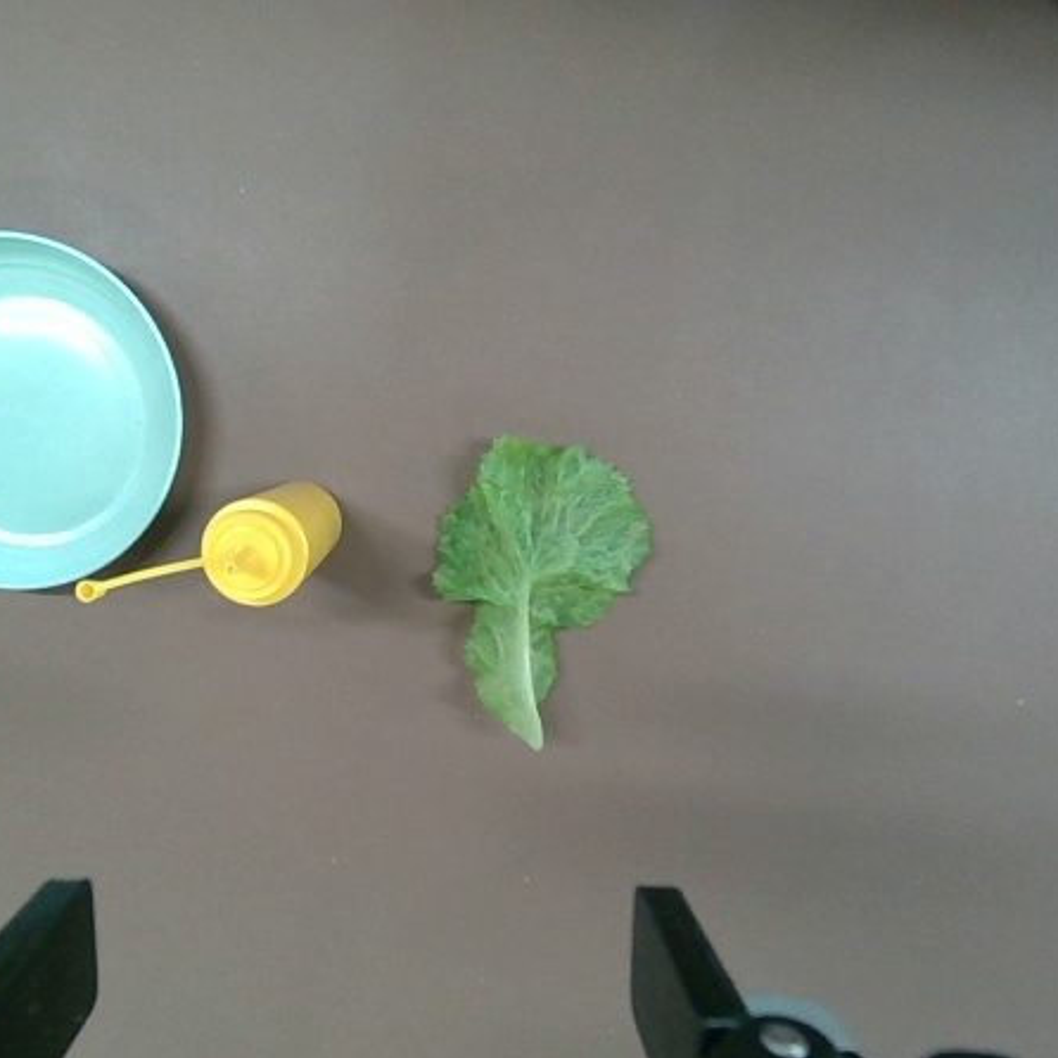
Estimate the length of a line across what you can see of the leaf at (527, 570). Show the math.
Physical size ≈ 13.9 cm
Opposite edges: (473, 667), (592, 456)
Apparent size = √((592 - 473)² + (667 - 456)²) = 242 px
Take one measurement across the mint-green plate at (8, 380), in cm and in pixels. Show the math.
Physical size ≈ 19.8 cm
Opposite edges: (9, 233), (9, 587)
Apparent size = 587 - 233 = 354 px
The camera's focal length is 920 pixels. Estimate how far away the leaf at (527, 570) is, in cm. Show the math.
Distance from the camera = focal length · physical size / apparent size = 920 · 13.9 / 242 = 52.8 cm
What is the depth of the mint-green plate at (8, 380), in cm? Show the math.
Distance from the camera = focal length · physical size / apparent size = 920 · 19.8 / 354 = 51.5 cm
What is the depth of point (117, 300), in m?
0.507
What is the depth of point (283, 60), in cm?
50.2
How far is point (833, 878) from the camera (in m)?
0.563
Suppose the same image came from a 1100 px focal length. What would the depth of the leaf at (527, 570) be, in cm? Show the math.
Distance from the camera = focal length · physical size / apparent size = 1100 · 13.9 / 242 = 63.2 cm
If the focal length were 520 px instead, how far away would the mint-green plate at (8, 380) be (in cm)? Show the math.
Distance from the camera = focal length · physical size / apparent size = 520 · 19.8 / 354 = 29.1 cm
